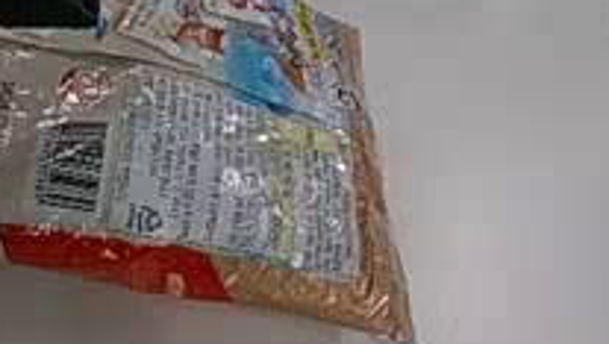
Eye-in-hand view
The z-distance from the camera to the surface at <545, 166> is 37.7 centimetres.
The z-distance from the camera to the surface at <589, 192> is 38.2 centimetres.
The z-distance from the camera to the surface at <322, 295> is 22.3 centimetres.
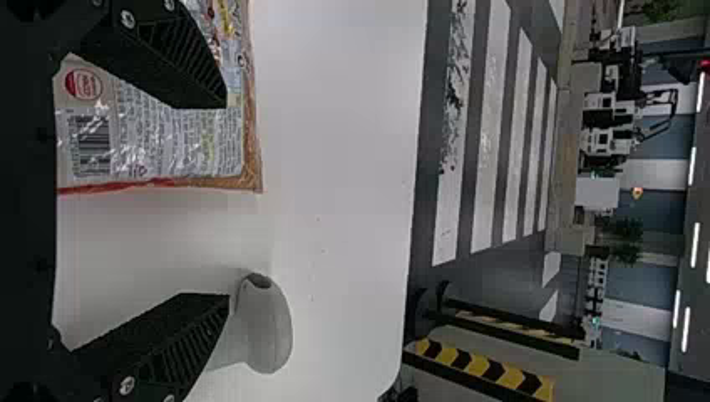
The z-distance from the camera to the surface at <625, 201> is 1222.5 centimetres.
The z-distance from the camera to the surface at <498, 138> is 339.5 centimetres.
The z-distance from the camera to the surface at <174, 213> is 27.6 centimetres.
